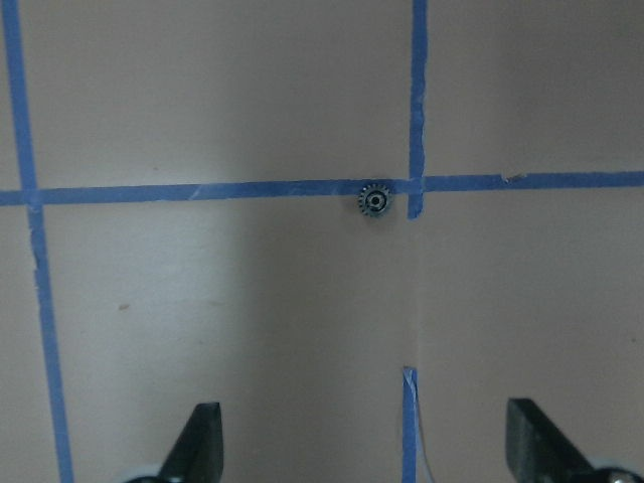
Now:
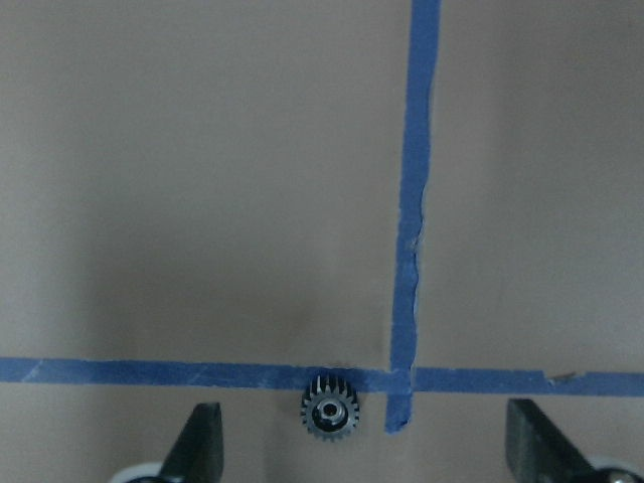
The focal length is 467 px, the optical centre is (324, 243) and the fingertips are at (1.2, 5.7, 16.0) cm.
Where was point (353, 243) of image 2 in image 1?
[384, 100]
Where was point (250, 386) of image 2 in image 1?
[326, 194]
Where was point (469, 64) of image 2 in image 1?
out of view
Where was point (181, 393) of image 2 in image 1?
[285, 201]
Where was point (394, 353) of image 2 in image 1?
[411, 168]
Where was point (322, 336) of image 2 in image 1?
[368, 159]
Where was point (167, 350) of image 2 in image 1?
[276, 174]
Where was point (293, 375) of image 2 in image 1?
[352, 185]
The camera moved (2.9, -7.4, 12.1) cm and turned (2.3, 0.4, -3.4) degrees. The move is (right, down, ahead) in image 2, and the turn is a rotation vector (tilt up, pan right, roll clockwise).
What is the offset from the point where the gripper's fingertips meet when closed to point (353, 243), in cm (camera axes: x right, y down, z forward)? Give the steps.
Same point in image 1: (384, 100)
Lens distortion: small
Corrected for the turn = (384, 100) rotated by (-2.3, -0.4, 3.4) degrees = (388, 124)
Shift in y = 124 − 243 = -119 px
Pixels from centre = 124 − 243 = -119 px
Depth = (focal length × move down − pixels from centre × move ahead) / shift = (467 × (-7.4) − (-119) × 12.1) / (-119) = (-3455.8 − (-1439.9)) / (-119) = -2015.9 / (-119) = 16.9 cm
Right of the camera = (x − centre x) × depth / focal length = (353 − 324) × 16.9 / 467 = 1.0 cm
Down from the camera = (y − centre y) × depth / focal length = (243 − 243) × 16.9 / 467 = 0.0 cm
From the fingertips = (right, down, depth) − fingertips = (1.0, 0.0, 16.9) − (1.2, 5.7, 16.0) = (-0.2, -5.7, 0.9) cm
Between the fingers? no
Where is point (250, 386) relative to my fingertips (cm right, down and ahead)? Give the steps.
Same point in image 1: (326, 194)
Lens distortion: small
Corrected for the turn = (326, 194) rotated by (-2.3, -0.4, 3.4) degrees = (325, 213)
Shift in y = 213 − 386 = -173 px
Pixels from centre = 213 − 243 = -30 px
Depth = (focal length × move down − pixels from centre × move ahead) / shift = (467 × (-7.4) − (-30) × 12.1) / (-173) = (-3455.8 − (-363)) / (-173) = -3092.8 / (-173) = 17.9 cm
Right of the camera = (x − centre x) × depth / focal length = (250 − 324) × 17.9 / 467 = -2.8 cm
Down from the camera = (y − centre y) × depth / focal length = (386 − 243) × 17.9 / 467 = 5.5 cm
From the fingertips = (right, down, depth) − fingertips = (-2.8, 5.5, 17.9) − (1.2, 5.7, 16.0) = (-4.0, -0.2, 1.9) cm
Between the fingers? no
